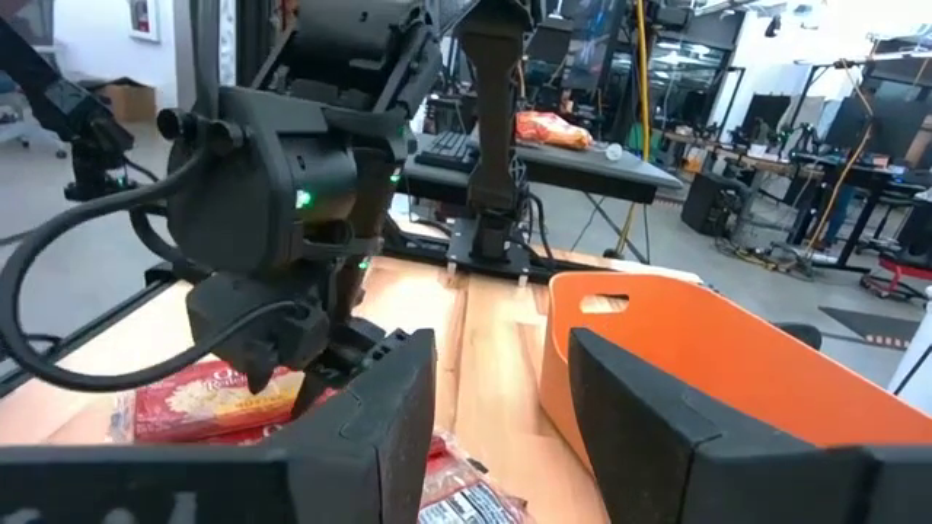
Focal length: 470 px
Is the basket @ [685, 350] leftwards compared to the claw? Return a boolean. false
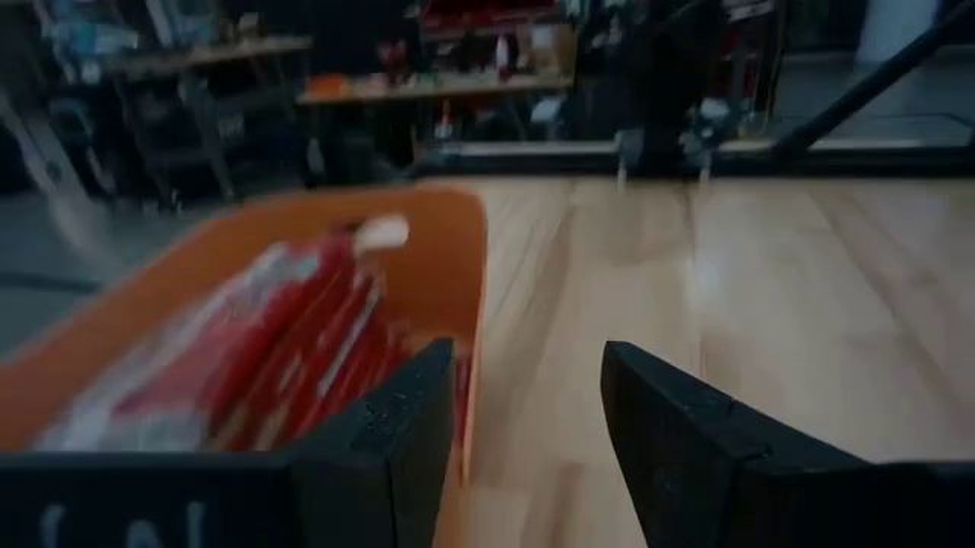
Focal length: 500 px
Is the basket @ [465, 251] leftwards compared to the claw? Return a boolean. true
